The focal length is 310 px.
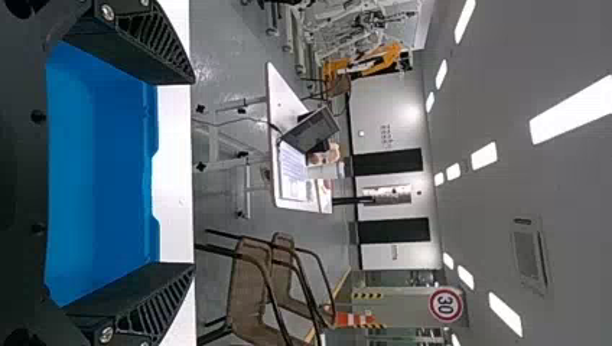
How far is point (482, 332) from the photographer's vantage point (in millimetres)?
5946

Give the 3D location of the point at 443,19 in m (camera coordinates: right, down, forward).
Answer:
(2.789, -3.201, 6.533)

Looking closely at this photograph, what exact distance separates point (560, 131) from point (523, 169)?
1.077 meters

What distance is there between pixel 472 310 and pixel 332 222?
3450 mm

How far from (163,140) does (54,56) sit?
193mm

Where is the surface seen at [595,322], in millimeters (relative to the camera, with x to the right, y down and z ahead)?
(2448, 1300, 2690)

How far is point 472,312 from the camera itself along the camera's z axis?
21.361ft

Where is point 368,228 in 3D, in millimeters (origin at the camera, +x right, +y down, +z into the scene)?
(1719, 1699, 9328)

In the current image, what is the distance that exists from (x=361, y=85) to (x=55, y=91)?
27.725ft

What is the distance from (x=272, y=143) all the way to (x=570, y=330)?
367.7 cm

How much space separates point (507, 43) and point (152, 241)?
4.778 m

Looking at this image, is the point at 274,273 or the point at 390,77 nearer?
the point at 274,273

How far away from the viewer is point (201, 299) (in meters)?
1.834

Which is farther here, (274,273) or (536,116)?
(536,116)

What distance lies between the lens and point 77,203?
360 mm

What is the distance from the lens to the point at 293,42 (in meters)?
4.453

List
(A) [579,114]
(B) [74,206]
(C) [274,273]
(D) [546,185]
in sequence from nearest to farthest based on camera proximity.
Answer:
1. (B) [74,206]
2. (C) [274,273]
3. (A) [579,114]
4. (D) [546,185]

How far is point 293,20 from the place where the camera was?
14.780 feet

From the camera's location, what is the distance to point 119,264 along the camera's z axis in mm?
362

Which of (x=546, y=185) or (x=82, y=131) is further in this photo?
(x=546, y=185)

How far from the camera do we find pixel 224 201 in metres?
2.234

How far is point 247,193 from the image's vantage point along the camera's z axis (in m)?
2.429

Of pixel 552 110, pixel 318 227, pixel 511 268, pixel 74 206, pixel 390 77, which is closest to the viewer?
pixel 74 206
